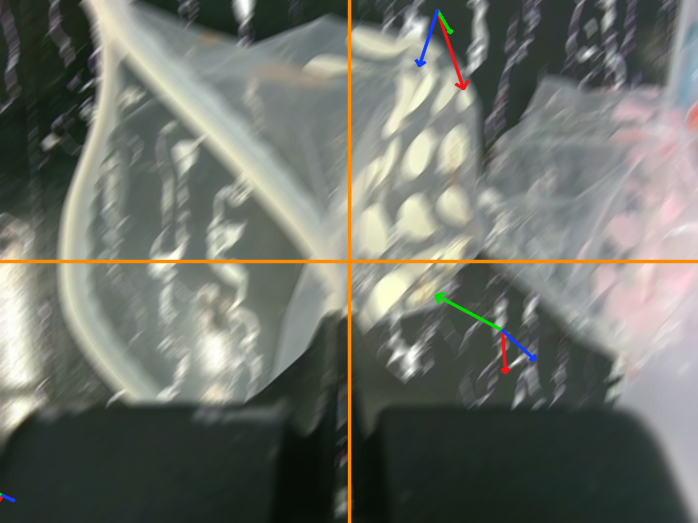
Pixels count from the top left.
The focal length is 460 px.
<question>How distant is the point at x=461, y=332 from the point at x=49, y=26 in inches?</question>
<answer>14.6 inches</answer>
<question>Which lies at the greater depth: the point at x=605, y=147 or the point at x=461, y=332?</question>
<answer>the point at x=461, y=332</answer>
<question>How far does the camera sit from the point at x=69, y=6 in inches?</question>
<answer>10.7 inches</answer>
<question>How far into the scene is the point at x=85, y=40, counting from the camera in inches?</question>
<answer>11.0 inches</answer>
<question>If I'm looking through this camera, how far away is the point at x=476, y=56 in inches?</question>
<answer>14.2 inches</answer>
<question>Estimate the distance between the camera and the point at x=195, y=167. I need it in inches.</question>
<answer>12.3 inches</answer>
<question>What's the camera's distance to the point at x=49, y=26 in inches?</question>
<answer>10.7 inches</answer>
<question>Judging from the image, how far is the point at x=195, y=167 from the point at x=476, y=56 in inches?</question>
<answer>9.2 inches</answer>
